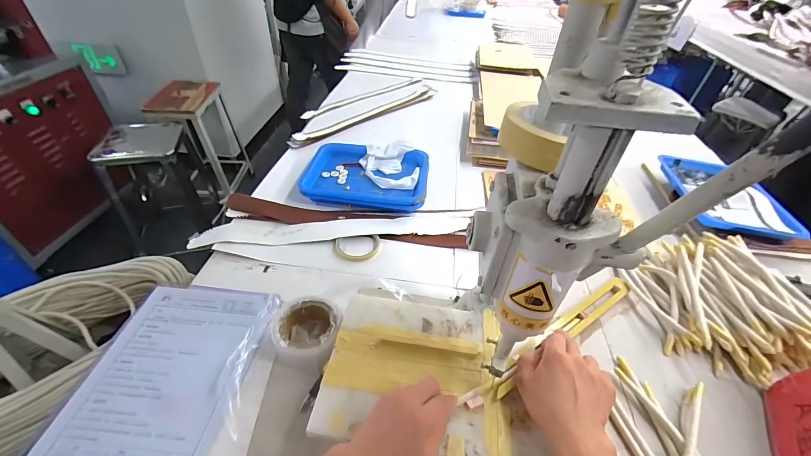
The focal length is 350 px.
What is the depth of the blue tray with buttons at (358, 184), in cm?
84.9
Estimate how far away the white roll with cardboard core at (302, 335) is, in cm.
52.9
